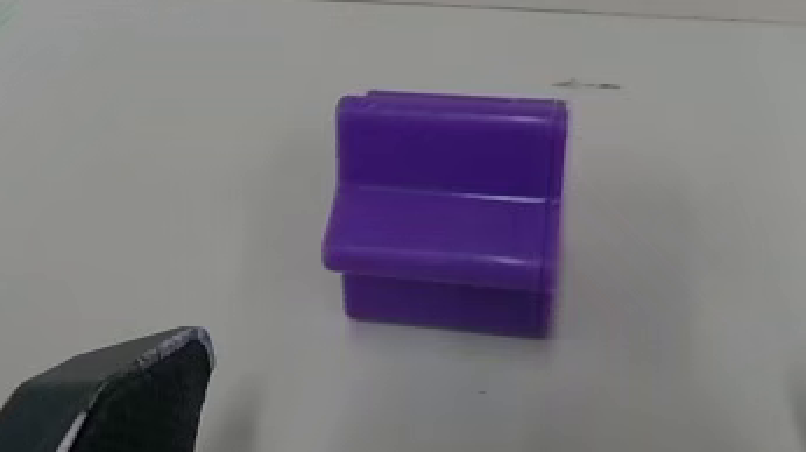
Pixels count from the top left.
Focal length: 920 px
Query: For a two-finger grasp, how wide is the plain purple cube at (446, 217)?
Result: About 30 mm.
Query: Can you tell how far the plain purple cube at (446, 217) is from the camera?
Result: About 121 mm.
